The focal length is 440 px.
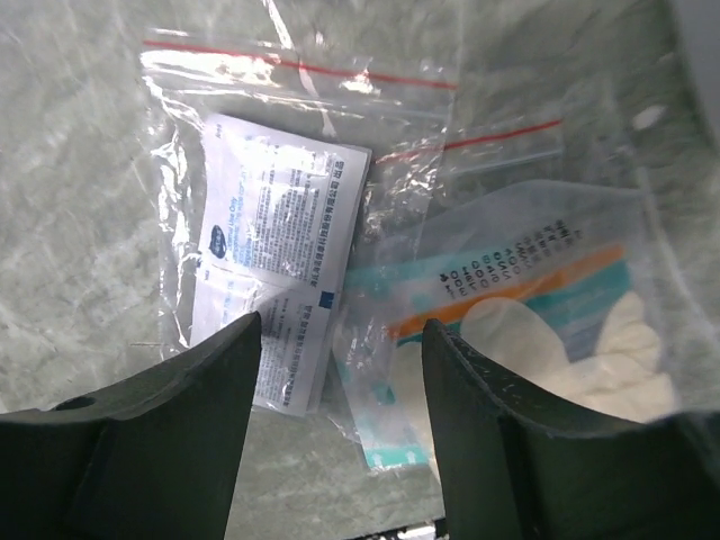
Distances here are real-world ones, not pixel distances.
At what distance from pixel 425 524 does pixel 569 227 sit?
148 millimetres

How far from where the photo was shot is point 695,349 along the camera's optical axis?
15.2cm

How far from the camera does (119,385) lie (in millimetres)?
87

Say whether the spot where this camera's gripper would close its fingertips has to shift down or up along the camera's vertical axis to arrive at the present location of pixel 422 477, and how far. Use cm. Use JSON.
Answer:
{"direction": "down", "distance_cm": 7.0}

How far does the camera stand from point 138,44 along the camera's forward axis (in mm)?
131

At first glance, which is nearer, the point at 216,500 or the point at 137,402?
the point at 137,402

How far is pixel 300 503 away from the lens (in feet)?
0.66

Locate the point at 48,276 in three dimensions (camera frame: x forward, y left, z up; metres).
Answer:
(0.168, 0.119, -0.001)

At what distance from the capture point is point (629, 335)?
14.9cm

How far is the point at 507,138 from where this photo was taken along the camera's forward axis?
131mm

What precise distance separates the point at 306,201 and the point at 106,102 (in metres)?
0.07

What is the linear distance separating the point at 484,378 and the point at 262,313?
90mm

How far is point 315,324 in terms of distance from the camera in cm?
15.8

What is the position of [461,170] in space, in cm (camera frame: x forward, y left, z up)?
(13.6, -3.2, 3.2)

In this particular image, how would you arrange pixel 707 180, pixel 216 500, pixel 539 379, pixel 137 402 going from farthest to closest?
pixel 539 379, pixel 707 180, pixel 216 500, pixel 137 402

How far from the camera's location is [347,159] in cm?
13.3

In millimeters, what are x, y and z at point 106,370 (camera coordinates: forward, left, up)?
(183, 106, -41)

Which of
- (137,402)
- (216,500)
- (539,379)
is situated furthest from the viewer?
(539,379)

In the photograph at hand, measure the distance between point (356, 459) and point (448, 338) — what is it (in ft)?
0.31

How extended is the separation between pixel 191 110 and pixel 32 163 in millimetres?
63

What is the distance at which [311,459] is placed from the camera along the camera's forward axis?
191mm

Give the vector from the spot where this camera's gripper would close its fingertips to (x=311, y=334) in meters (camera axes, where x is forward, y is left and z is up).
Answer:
(0.011, 0.011, -0.005)

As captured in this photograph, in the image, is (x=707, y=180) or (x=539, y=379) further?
(x=539, y=379)

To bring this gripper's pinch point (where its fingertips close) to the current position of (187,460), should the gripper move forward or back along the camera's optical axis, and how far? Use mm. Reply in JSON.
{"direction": "back", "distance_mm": 64}

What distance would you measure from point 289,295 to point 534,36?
10.9 centimetres

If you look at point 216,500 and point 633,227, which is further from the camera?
point 633,227

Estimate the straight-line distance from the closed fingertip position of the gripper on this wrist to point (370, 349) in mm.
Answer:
17
